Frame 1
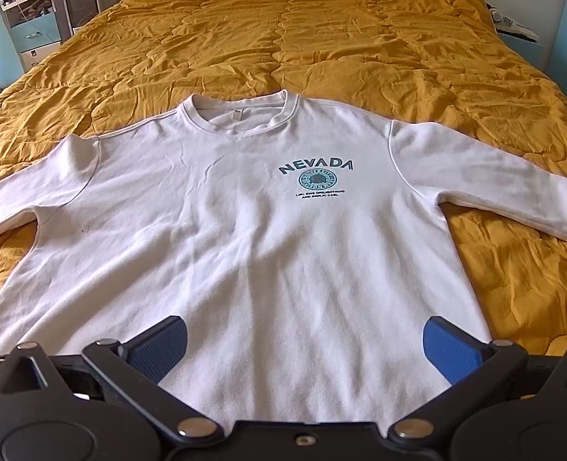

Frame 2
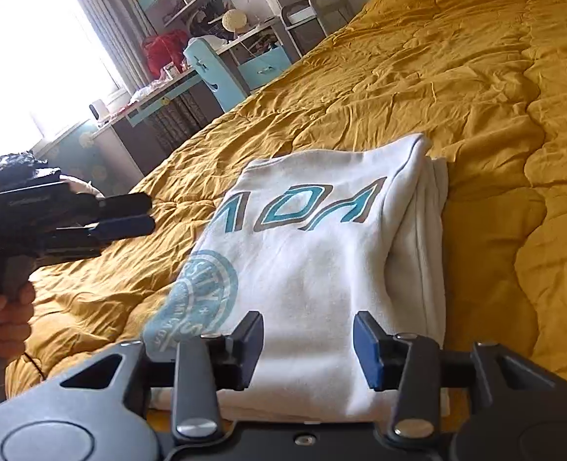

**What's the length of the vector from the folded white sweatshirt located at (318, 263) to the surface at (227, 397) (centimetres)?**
10.2 centimetres

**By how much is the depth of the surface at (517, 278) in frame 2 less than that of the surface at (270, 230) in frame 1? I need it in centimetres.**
19.2 centimetres

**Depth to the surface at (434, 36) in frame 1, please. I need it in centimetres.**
91.6 centimetres

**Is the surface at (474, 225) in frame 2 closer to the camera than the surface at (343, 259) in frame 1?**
Yes

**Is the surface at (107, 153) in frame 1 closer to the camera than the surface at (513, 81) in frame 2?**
No

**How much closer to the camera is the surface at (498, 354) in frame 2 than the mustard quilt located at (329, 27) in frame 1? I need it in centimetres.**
91.7 centimetres

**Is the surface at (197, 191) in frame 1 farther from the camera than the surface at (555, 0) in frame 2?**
No

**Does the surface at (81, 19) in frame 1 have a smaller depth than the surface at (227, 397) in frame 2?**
No

